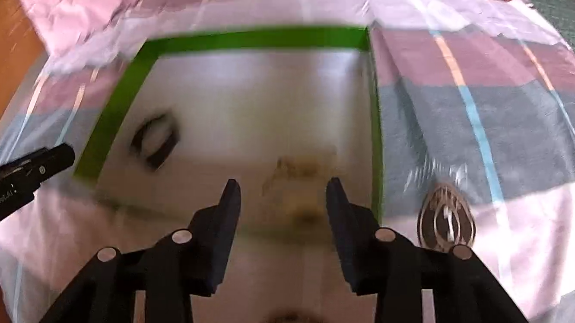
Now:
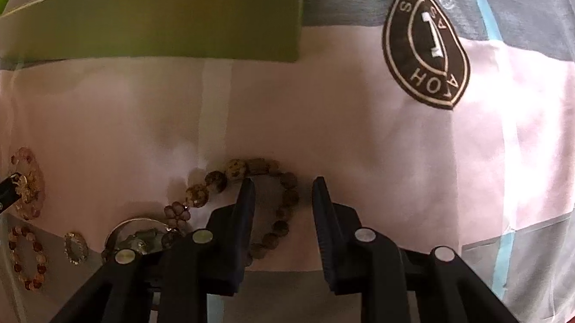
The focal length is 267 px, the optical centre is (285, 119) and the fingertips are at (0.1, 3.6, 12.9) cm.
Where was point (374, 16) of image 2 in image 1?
[412, 210]
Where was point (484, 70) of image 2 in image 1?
[486, 231]
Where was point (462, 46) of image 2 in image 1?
[471, 217]
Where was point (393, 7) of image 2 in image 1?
[425, 204]
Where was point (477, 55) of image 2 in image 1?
[482, 220]
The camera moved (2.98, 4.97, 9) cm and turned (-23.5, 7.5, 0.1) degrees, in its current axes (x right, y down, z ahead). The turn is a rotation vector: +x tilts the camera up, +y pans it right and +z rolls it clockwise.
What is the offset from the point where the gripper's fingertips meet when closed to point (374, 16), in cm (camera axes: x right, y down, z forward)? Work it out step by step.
Match in image 1: (412, 210)
Lens distortion: too large to triangulate
Estimated depth ≈ 14.3 cm
Right of the camera ≈ 5.3 cm
Down from the camera ≈ -6.1 cm
From the fingertips = (right, down, depth) − fingertips = (5.3, -6.1, 14.3) − (0.1, 3.6, 12.9) = (5.2, -9.7, 1.4) cm
Would the fingertips close on that exact spot? no
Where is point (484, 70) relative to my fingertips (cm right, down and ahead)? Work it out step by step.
Match in image 1: (486, 231)
Lens distortion: too large to triangulate
Estimated depth ≈ 13.5 cm
Right of the camera ≈ 12.9 cm
Down from the camera ≈ -3.2 cm
From the fingertips = (right, down, depth) − fingertips = (12.9, -3.2, 13.5) − (0.1, 3.6, 12.9) = (12.8, -6.8, 0.6) cm
Would the fingertips close on that exact spot? no
